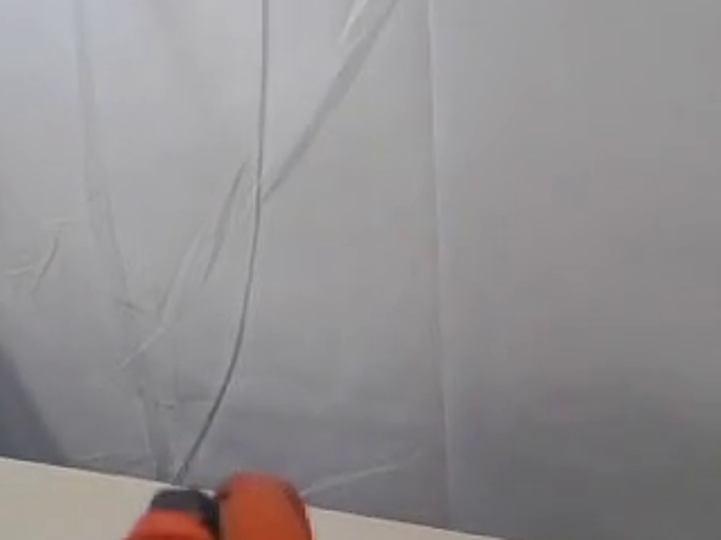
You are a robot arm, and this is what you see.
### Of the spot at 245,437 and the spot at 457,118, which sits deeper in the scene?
the spot at 245,437

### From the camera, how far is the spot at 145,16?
roughly 0.888 metres

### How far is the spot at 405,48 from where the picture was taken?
roughly 0.817 metres

